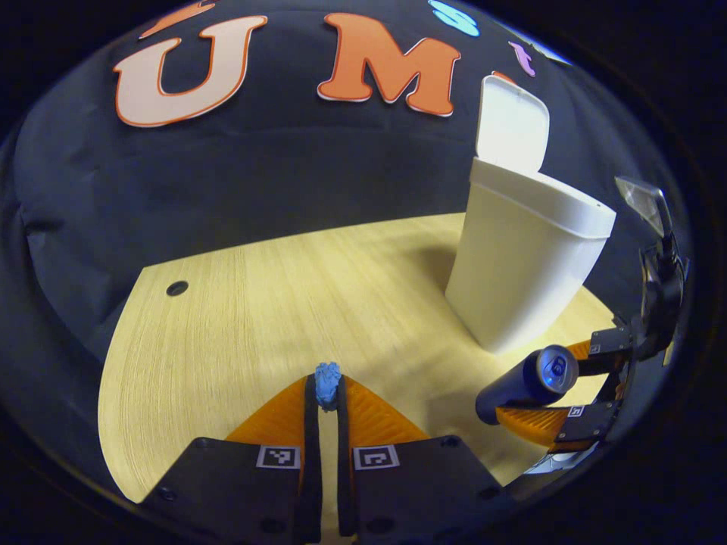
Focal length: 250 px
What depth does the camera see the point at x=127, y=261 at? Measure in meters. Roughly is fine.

Depth: 0.33 metres.

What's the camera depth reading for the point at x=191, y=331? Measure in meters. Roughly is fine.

About 0.32 metres.

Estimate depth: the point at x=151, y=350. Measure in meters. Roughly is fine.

Maybe 0.26 metres.

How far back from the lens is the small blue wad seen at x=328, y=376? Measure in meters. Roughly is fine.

It's roughly 0.12 metres from the lens.

